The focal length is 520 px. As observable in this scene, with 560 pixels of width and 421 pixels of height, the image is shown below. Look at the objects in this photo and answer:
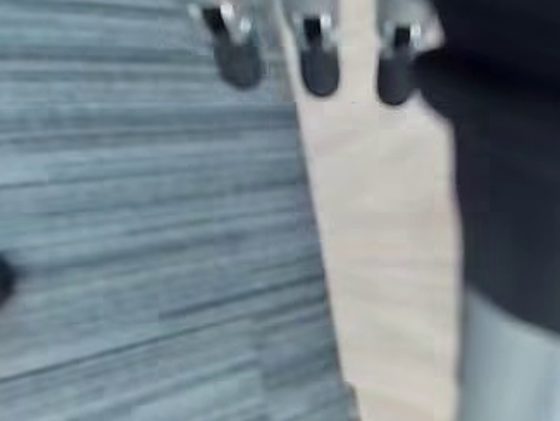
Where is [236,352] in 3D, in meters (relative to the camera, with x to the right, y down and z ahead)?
(-0.047, 0.163, 0.636)

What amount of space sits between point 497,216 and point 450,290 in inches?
19.12

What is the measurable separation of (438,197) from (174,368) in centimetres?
34.1

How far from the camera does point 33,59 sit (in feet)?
1.956

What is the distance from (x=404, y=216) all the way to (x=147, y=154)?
293mm

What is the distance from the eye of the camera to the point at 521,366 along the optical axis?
0.092 meters

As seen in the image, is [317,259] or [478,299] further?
[317,259]

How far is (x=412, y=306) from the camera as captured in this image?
23.00 inches

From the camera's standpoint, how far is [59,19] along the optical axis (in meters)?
0.608

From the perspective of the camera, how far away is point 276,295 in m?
0.661

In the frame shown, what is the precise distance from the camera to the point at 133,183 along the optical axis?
2.022ft

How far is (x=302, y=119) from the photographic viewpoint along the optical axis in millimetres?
695

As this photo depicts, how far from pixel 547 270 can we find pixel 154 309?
56.7cm

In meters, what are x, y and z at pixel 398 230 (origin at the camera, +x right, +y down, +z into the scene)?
(0.134, 0.021, 0.585)

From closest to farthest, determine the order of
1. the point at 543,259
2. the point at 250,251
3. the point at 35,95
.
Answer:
the point at 543,259
the point at 35,95
the point at 250,251

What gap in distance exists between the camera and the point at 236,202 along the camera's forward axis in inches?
25.85

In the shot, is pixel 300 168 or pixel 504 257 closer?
pixel 504 257

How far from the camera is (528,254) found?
79 mm

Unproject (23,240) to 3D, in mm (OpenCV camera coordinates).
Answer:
(-242, 28, 574)

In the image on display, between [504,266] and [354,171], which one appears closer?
[504,266]

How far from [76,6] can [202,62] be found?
13.6 cm

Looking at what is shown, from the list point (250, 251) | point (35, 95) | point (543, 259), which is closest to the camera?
point (543, 259)

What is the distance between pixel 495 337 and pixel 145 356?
0.551 metres
